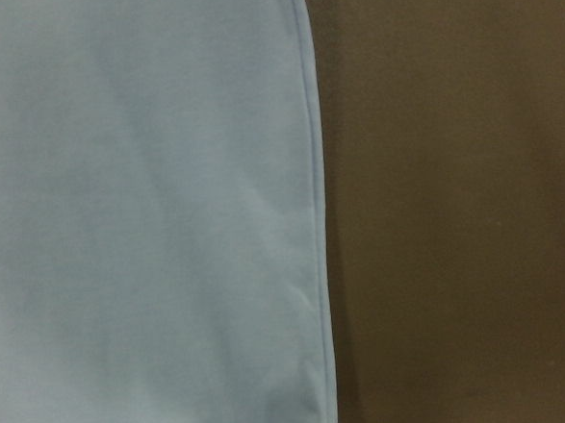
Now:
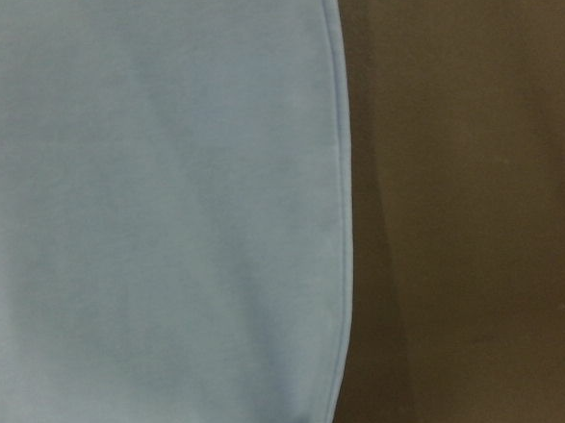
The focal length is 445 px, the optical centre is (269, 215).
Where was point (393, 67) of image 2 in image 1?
[368, 134]
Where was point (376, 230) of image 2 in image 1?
[351, 288]
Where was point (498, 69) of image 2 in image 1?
[468, 137]
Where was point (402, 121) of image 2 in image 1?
[377, 185]
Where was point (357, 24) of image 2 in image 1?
[335, 92]
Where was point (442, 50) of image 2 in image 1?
[415, 118]
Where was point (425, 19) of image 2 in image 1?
[400, 89]
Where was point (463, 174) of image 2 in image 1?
[435, 236]
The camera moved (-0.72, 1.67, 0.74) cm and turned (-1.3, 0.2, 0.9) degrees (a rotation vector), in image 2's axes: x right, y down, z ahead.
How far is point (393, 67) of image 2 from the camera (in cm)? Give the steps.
Match in image 1: (368, 134)
Lens distortion: small
Without the rotation = (368, 134) rotated by (1.3, -0.2, -0.9) degrees = (365, 122)
Parallax in y = 122 - 67 = 55 px
Pixels from centre = 122 - 215 = -93 px
Depth = (focal length · move down - pixels from centre · move ahead) / parallax = (445 · 1.67 - (-93) · 0.74) / 55 = (743.15 - (-68.82)) / 55 = 811.97 / 55 = 14.8 cm
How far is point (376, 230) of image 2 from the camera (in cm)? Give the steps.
Match in image 1: (351, 288)
Lens distortion: small
Without the rotation = (351, 288) rotated by (1.3, -0.2, -0.9) degrees = (350, 276)
Parallax in y = 276 - 230 = 46 px
Pixels from centre = 276 - 215 = 61 px
Depth = (focal length · move down - pixels from centre · move ahead) / parallax = (445 · 1.67 - 61 · 0.74) / 46 = (743.15 - 45.14) / 46 = 698.01 / 46 = 15.2 cm
